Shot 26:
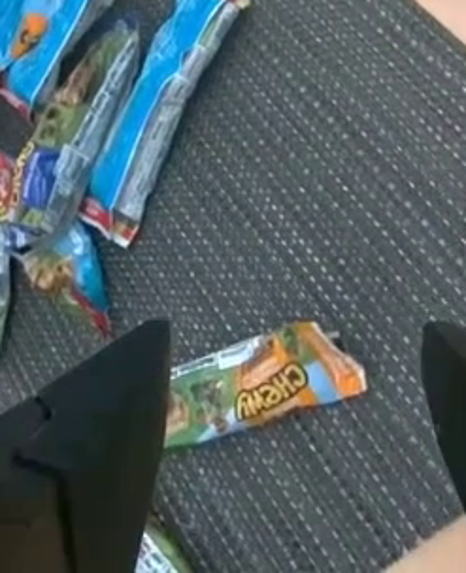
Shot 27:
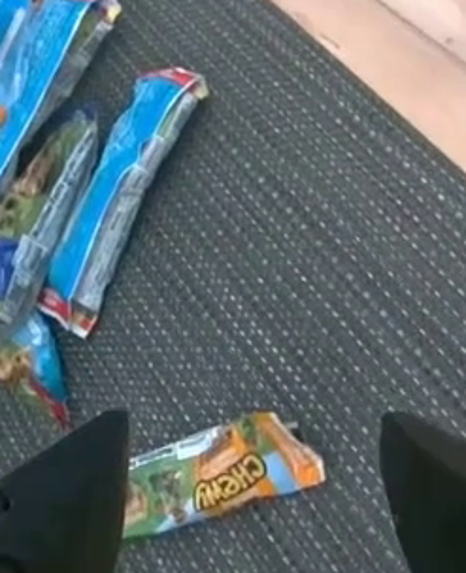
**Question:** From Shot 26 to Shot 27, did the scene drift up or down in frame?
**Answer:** down

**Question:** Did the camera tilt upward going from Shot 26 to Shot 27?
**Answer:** yes

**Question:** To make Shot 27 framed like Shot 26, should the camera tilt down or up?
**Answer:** down

